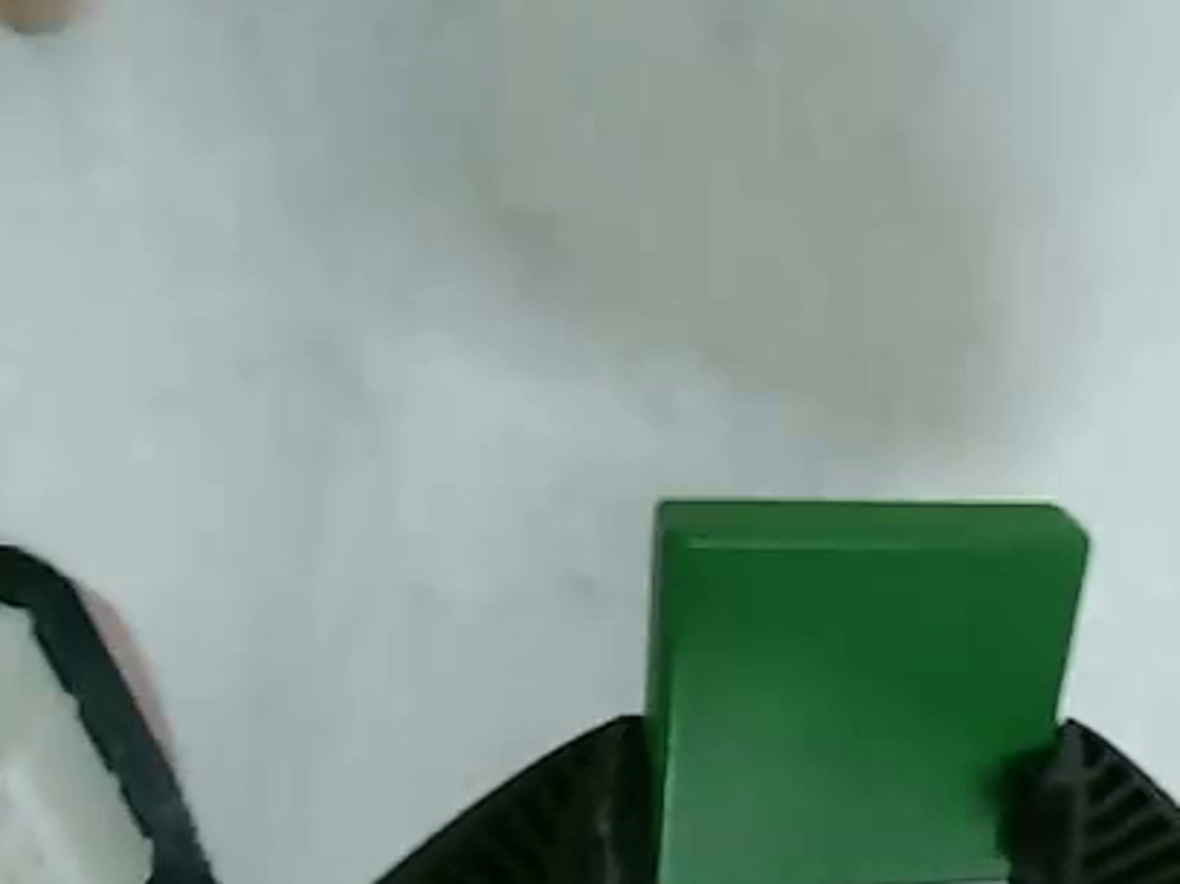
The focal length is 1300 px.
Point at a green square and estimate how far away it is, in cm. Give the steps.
Position in the image: (865, 694)
Endpoints: (647, 698), (1059, 698)
Apparent span = 1059 − 647 = 412 px
Real span ≈ 3.9 cm
Depth = focal length × real span / apparent span = 1300 × 3.9 / 412 = 12.3 cm
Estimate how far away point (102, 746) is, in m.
0.205
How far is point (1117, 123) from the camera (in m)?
0.133
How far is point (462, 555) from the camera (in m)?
0.176
